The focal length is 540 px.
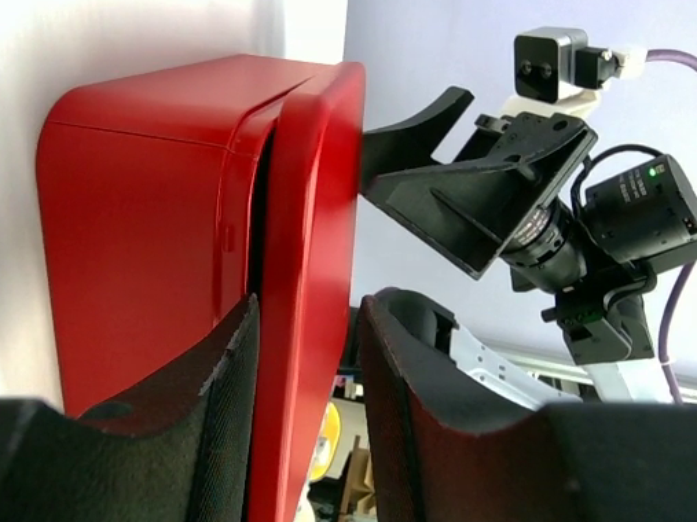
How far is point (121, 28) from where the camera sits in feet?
0.55

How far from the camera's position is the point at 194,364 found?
0.09 m

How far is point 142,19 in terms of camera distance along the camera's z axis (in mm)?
179

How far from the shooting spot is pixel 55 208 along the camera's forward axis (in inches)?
5.63

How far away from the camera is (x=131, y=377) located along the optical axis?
165 mm

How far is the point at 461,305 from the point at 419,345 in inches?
31.56

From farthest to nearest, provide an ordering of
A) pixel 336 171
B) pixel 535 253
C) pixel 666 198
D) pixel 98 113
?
1. pixel 535 253
2. pixel 666 198
3. pixel 336 171
4. pixel 98 113

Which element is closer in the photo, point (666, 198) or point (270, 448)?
point (270, 448)

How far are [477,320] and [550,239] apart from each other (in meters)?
0.55

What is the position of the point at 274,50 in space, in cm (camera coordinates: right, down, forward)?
(-4.8, -13.6, 33.9)

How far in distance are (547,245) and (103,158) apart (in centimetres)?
30.2

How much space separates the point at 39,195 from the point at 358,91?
5.37 inches

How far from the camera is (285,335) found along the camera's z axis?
0.535ft

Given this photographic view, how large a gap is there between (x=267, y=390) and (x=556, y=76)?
10.85 inches

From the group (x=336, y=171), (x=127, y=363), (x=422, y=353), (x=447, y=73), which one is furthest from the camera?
(x=447, y=73)

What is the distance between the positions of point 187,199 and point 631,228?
307 millimetres

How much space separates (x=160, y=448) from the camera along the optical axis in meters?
0.05

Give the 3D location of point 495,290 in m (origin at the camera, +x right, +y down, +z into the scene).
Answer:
(0.229, 0.046, 0.862)

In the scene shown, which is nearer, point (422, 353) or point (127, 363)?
point (422, 353)

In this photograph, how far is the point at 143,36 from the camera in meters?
0.18

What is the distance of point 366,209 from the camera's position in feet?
2.70

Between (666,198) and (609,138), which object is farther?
(609,138)

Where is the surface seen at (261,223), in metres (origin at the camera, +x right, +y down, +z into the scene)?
(-0.024, -0.010, 0.147)
